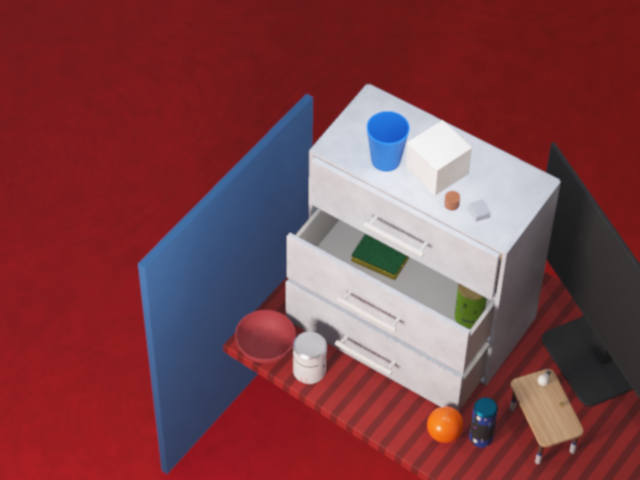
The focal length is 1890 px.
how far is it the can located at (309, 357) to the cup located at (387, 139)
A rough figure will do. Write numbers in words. two feet
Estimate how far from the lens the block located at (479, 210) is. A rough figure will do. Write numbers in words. thirteen feet
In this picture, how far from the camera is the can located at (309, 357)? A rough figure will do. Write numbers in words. fourteen feet
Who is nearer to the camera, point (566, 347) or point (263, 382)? point (566, 347)
